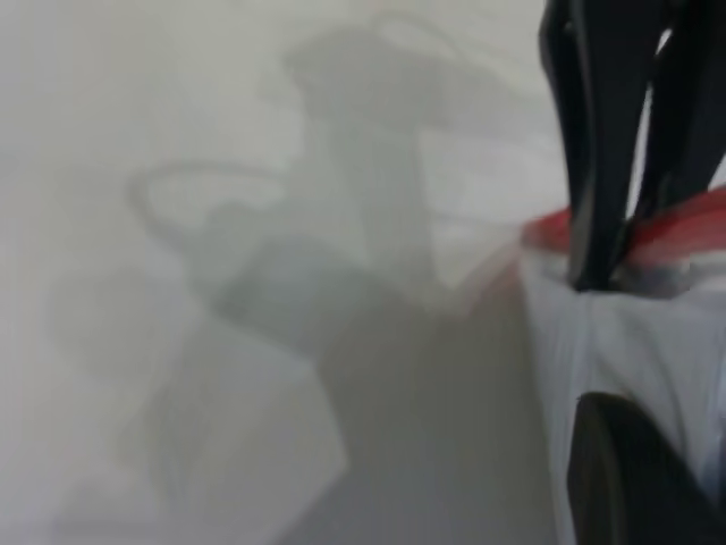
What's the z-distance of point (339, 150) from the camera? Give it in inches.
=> 12.4in
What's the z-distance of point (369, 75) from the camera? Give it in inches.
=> 14.0in
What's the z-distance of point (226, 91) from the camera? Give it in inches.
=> 12.1in
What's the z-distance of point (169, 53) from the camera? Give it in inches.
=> 12.0in
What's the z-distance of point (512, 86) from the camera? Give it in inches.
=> 15.9in
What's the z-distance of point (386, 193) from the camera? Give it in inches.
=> 12.2in
